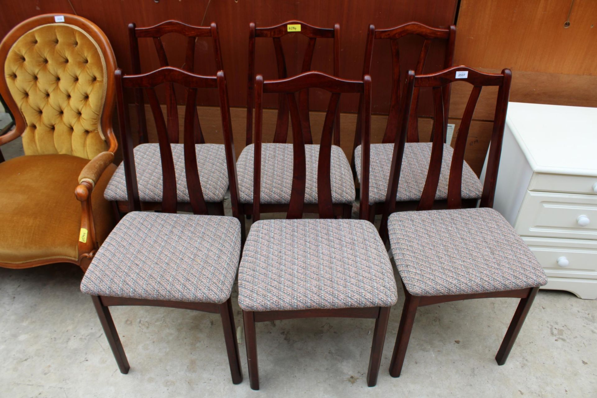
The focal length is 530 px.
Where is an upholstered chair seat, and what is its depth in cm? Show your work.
Location: (461, 253)
Opposite edges: (390, 241), (541, 266)
Apparent size = √((541 - 390)² + (266 - 241)²) = 153 px
Physical size ≈ 47.7 cm
Depth = focal length · physical size / apparent size = 530 · 47.7 / 153 = 165.2 cm
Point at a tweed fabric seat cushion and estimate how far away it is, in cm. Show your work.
Location: (168, 258)
Opposite edges: (89, 266), (239, 250)
Apparent size = √((239 - 89)² + (266 - 250)²) = 151 px
Physical size ≈ 46.6 cm
Depth = focal length · physical size / apparent size = 530 · 46.6 / 151 = 163.6 cm
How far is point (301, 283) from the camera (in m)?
1.543
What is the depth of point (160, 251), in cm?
164.9
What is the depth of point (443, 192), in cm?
192.8
